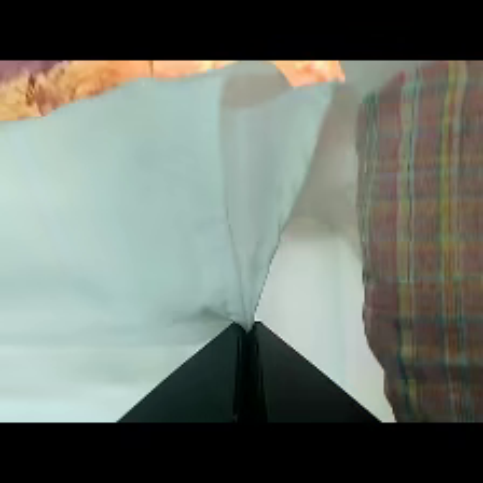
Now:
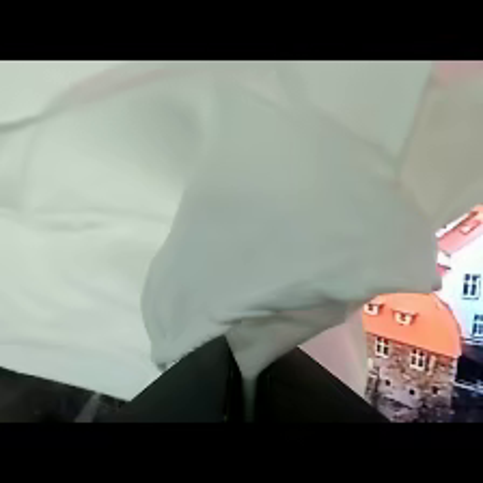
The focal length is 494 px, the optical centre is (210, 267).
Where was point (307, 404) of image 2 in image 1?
on the gripper
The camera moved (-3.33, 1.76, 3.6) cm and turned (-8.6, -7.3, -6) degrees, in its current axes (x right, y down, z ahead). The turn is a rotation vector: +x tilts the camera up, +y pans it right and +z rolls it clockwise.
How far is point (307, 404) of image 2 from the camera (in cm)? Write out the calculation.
In image 1: it moves with the camera, so can't triangulate
Estimated depth ≈ 11.1 cm
